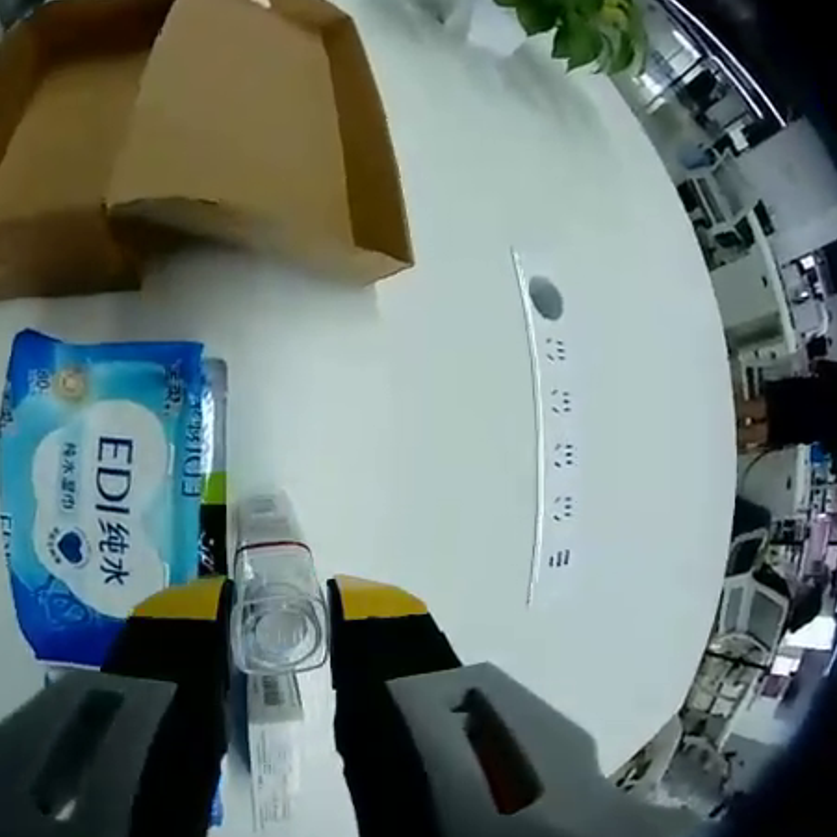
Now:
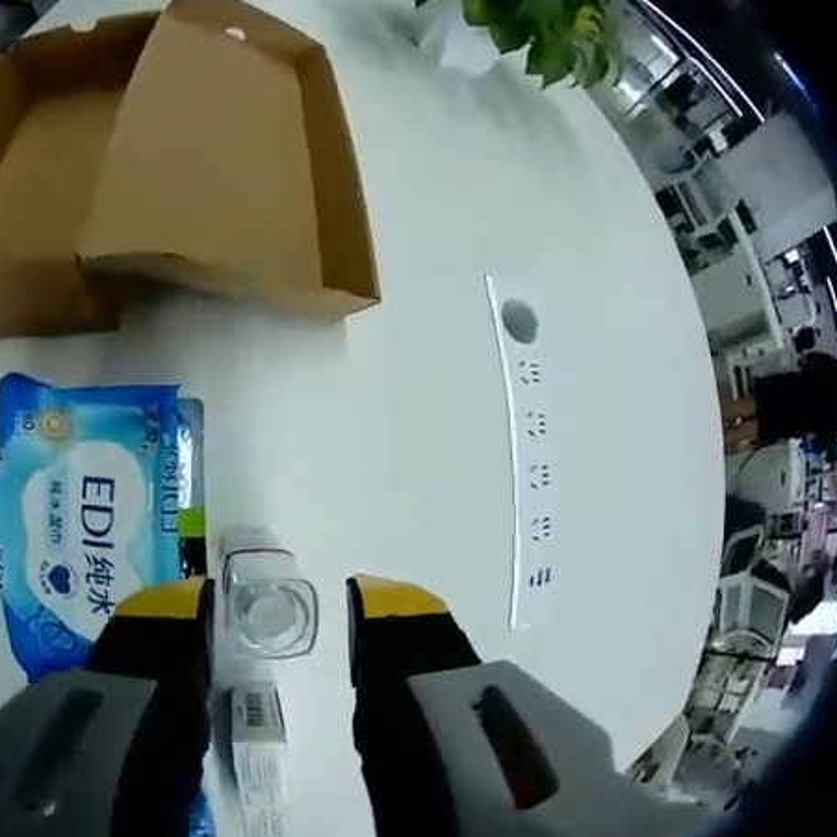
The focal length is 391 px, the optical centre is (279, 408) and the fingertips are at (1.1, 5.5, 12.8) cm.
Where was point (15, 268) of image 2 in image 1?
[36, 217]
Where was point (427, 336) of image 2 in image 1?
[456, 307]
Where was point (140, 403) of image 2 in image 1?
[162, 361]
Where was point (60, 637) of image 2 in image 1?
[70, 609]
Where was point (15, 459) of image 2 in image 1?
[28, 420]
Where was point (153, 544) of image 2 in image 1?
[172, 510]
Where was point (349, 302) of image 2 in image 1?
[382, 263]
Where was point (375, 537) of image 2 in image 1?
[398, 508]
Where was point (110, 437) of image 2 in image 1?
[130, 396]
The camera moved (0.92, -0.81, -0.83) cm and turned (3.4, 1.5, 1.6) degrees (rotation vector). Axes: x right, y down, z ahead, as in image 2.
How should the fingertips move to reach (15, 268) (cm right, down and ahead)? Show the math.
Same point in image 1: (36, 217)
Lens distortion: too large to triangulate
Estimated depth ≈ 14.2 cm
Right of the camera ≈ -12.2 cm
Down from the camera ≈ -6.5 cm
From the fingertips = (right, down, depth) − fingertips = (-12.2, -6.5, 14.2) − (1.1, 5.5, 12.8) = (-13.3, -12.0, 1.4) cm
Would the fingertips close on that exact spot? no
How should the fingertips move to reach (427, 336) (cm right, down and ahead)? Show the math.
Same point in image 1: (456, 307)
Lens distortion: too large to triangulate
Estimated depth ≈ 26.4 cm
Right of the camera ≈ 10.6 cm
Down from the camera ≈ -5.2 cm
From the fingertips = (right, down, depth) − fingertips = (10.6, -5.2, 26.4) − (1.1, 5.5, 12.8) = (9.5, -10.7, 13.6) cm
Would the fingertips close on that exact spot? no
